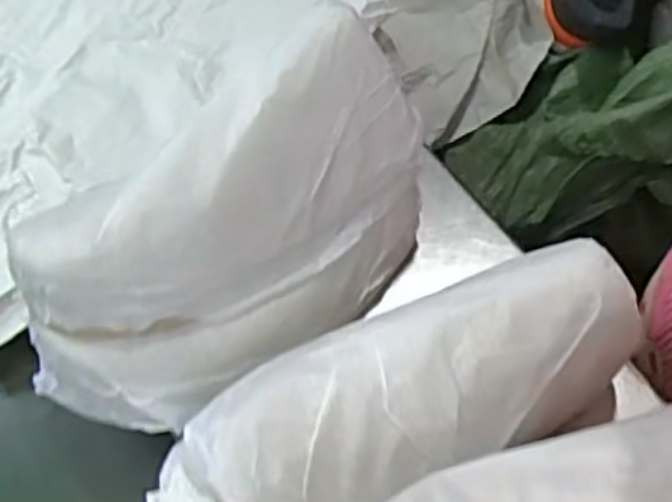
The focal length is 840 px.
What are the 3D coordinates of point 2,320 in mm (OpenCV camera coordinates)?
(-201, 43, 517)

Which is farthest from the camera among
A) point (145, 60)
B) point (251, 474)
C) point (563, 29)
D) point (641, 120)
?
point (563, 29)

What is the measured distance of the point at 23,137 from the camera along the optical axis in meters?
0.57

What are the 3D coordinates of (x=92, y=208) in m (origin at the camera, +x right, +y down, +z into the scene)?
(-0.121, -0.021, 0.427)

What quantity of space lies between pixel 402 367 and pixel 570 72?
609mm

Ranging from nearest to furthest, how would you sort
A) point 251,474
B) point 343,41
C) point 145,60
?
point 251,474 < point 343,41 < point 145,60

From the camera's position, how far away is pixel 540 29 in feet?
3.10

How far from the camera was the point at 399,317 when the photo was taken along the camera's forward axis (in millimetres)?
399

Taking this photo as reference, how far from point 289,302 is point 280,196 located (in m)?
0.06

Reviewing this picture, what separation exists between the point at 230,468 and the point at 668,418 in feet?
0.62

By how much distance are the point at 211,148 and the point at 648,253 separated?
612 millimetres

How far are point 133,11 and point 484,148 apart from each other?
39.3cm

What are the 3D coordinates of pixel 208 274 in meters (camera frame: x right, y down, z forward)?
(-0.064, 0.012, 0.423)

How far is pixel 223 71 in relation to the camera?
610mm

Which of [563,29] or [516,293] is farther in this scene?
[563,29]

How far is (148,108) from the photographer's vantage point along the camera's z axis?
58.6 cm

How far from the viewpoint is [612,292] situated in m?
0.38

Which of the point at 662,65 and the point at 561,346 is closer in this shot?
the point at 561,346

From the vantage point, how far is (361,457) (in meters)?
0.39

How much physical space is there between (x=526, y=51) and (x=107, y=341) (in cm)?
66.1

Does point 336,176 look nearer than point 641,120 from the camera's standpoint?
Yes

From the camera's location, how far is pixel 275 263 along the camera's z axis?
44.5 cm

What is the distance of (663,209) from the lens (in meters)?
0.87
